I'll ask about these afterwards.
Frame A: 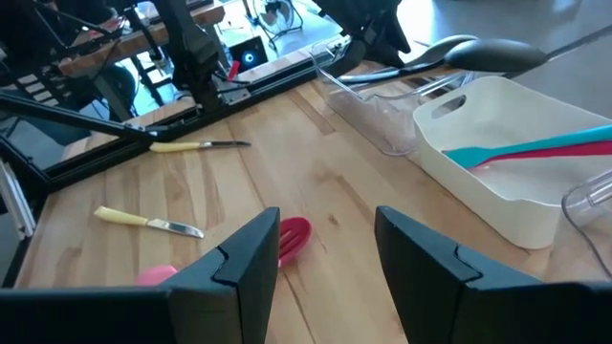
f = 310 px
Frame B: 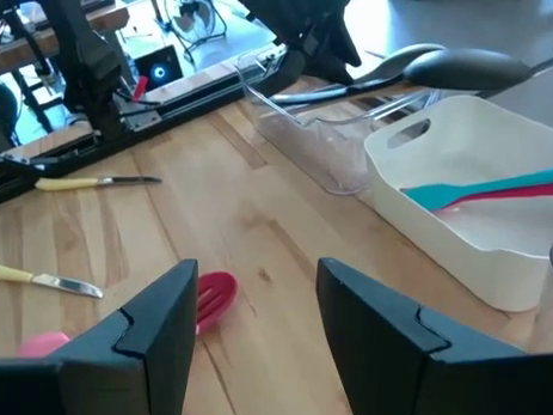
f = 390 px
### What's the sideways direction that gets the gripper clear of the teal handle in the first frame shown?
Left.

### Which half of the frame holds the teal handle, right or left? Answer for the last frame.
Right.

